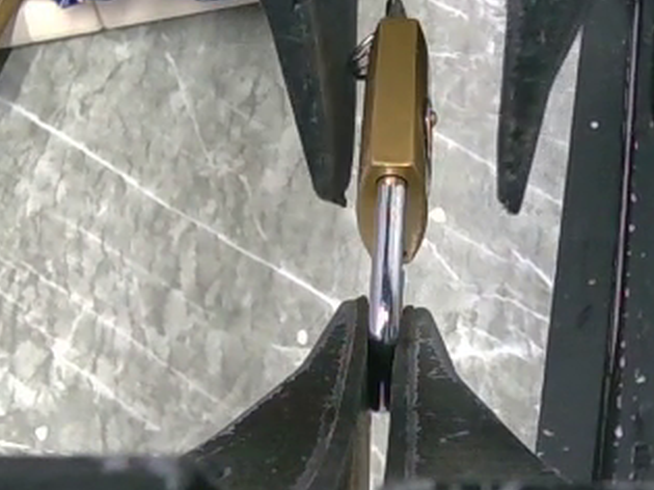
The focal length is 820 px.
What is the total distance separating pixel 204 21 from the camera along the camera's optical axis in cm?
54.7

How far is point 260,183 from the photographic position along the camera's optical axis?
1.620ft

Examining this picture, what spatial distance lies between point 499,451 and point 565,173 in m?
0.429

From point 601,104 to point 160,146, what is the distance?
10.90 inches

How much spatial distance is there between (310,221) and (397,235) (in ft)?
1.154

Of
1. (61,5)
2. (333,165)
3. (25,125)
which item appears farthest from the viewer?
(25,125)

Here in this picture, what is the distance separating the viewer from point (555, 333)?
44.7cm

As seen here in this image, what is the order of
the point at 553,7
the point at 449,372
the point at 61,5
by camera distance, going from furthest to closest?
1. the point at 61,5
2. the point at 553,7
3. the point at 449,372

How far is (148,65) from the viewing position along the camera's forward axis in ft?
1.757

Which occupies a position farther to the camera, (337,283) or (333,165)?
(337,283)

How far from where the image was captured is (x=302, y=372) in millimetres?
108

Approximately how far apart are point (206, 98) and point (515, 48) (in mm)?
400

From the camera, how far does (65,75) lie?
53.6 cm

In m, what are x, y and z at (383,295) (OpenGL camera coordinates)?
(0.009, -0.008, -0.129)

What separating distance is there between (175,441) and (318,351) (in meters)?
0.338

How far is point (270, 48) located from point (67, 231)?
17.1 centimetres

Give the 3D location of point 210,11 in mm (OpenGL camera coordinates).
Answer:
(-76, 156, -550)

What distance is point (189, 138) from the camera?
510 mm

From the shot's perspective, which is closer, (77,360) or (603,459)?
(603,459)

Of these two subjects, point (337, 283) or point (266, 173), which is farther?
point (266, 173)

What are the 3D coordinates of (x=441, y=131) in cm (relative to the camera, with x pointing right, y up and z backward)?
(7.1, 7.0, -50.1)

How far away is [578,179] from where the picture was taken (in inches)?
18.98

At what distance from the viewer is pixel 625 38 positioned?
52.3 centimetres
